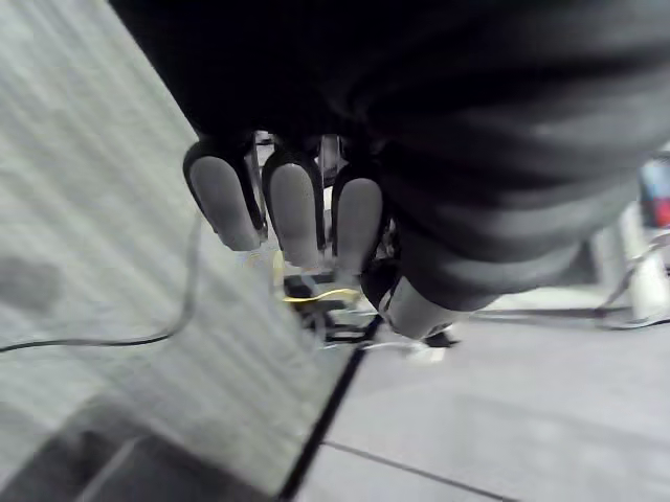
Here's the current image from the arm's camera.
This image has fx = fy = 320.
* **far object the surface at x=176, y=53 vs the surface at x=544, y=468:** The surface at x=544, y=468
* **far object the surface at x=503, y=425 vs the surface at x=35, y=159:** The surface at x=503, y=425
* **far object the surface at x=305, y=256 vs the surface at x=217, y=369:** The surface at x=217, y=369
* **depth at the surface at x=574, y=469:** 499 mm
* **range the surface at x=503, y=425 to the surface at x=544, y=468:** 89 mm
* **Euclidean distance the surface at x=305, y=256 to the surface at x=217, y=369:** 652 mm
